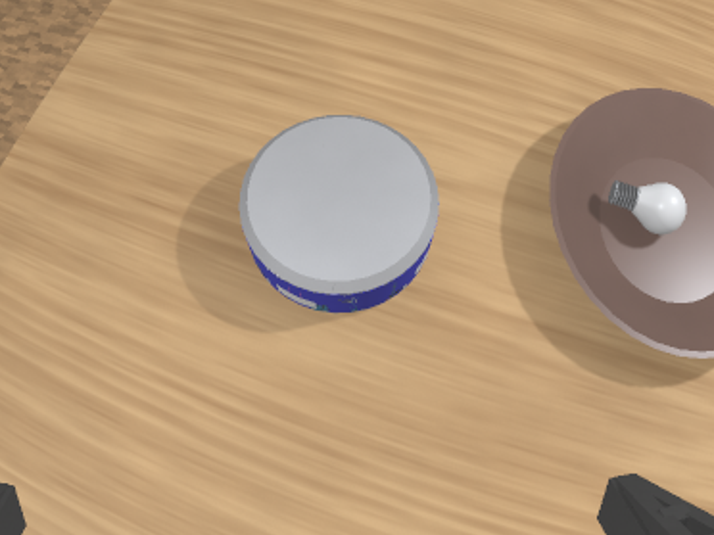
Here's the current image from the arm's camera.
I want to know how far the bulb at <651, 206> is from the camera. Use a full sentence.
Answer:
In camera coordinates, the bulb at <651, 206> has a depth of 27.4cm.
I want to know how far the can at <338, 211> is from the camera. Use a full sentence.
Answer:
In camera coordinates, the can at <338, 211> has a depth of 26.0cm.
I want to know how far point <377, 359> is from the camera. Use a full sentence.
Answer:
In camera coordinates, point <377, 359> has a depth of 27.4cm.
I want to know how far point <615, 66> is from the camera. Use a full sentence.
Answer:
In camera coordinates, point <615, 66> has a depth of 33.1cm.
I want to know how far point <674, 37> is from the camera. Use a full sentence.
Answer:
In camera coordinates, point <674, 37> has a depth of 34.0cm.
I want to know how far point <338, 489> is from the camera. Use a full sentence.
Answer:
In camera coordinates, point <338, 489> has a depth of 25.4cm.
